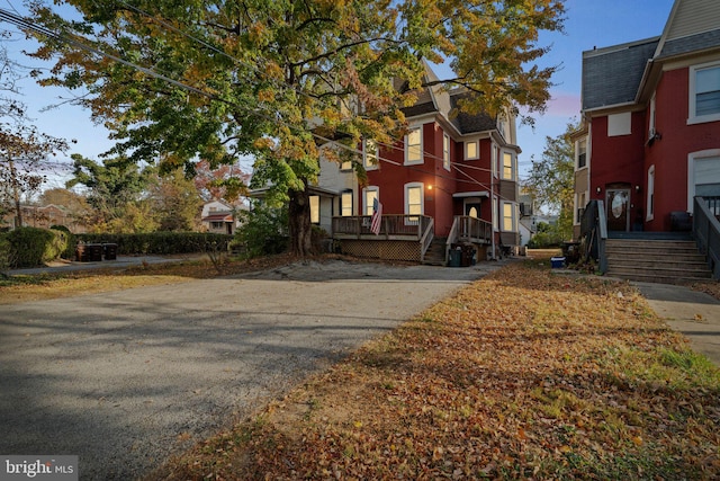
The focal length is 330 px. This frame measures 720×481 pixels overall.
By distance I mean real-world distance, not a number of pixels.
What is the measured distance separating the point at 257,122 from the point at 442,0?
8.09 meters

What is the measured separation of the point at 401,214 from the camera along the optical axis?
56.2ft

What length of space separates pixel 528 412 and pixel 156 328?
5400mm

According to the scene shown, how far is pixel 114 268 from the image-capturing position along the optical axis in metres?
14.6

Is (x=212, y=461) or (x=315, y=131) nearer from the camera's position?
(x=212, y=461)

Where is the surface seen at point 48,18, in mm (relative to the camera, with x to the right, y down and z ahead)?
(-8542, -6086, 8930)

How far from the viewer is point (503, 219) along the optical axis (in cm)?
2100

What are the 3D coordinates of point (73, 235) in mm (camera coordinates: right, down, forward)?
(-17348, -273, 19703)

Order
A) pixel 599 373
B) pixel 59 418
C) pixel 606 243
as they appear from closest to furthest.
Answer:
pixel 59 418, pixel 599 373, pixel 606 243

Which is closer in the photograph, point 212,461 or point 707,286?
point 212,461

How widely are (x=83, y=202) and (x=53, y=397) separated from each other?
33822 millimetres

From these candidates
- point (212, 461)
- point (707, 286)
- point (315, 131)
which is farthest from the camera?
point (315, 131)

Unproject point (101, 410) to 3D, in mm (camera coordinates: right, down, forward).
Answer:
(-2264, 1490, 2852)

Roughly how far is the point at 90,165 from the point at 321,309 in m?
35.3

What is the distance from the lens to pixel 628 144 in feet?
47.7

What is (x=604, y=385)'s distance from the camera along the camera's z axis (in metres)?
3.24

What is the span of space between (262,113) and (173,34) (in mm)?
2911

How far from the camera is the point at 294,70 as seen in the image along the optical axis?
12.3m

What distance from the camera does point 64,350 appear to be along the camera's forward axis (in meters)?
4.33

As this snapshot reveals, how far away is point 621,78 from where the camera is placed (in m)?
14.9

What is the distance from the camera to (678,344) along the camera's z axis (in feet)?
13.9

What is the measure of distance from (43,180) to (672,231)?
69.2 feet

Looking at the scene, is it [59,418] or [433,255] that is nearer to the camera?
[59,418]
